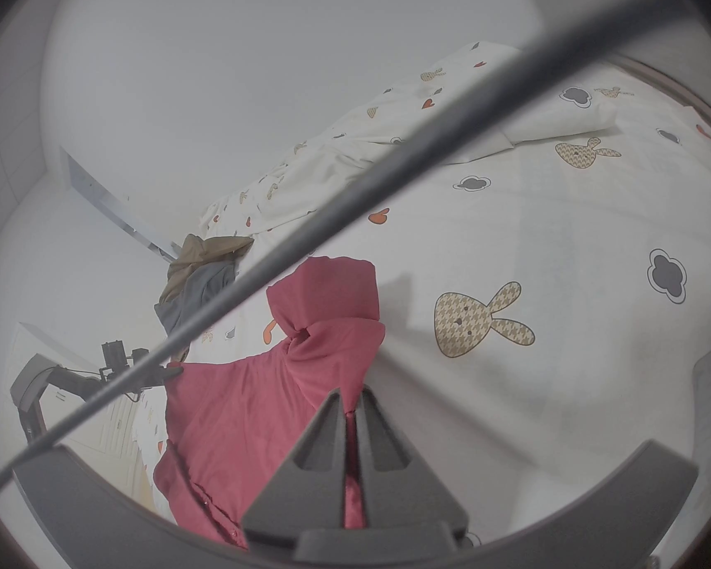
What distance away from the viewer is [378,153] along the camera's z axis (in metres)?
0.345

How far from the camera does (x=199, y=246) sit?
1.903 ft

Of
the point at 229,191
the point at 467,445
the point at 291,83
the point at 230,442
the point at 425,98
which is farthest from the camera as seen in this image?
the point at 229,191

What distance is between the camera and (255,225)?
74.3 centimetres

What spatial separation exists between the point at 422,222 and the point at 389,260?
6.5 cm

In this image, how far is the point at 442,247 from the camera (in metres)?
0.222

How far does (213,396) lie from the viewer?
28.0cm

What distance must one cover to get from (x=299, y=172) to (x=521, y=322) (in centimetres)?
53.4

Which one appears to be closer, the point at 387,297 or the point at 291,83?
the point at 387,297

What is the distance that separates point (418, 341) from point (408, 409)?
59mm

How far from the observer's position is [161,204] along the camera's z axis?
4.222 feet

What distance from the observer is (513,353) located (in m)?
0.135

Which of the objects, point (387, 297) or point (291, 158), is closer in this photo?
point (387, 297)

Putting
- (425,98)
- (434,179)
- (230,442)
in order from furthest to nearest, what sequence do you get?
(425,98) > (434,179) > (230,442)

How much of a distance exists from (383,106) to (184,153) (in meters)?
1.181

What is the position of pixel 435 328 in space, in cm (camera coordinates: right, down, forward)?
(7.1, 3.9, 18.3)

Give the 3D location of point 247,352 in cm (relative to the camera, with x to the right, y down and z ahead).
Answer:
(-18.7, 11.8, 33.9)

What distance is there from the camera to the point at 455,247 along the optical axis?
21.3cm

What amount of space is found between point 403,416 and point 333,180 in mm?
443

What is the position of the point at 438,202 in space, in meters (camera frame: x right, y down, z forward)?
(0.108, -0.106, 0.258)

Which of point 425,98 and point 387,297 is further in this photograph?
point 425,98

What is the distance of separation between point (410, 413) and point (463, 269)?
13.8 centimetres

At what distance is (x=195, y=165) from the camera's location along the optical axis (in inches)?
38.76
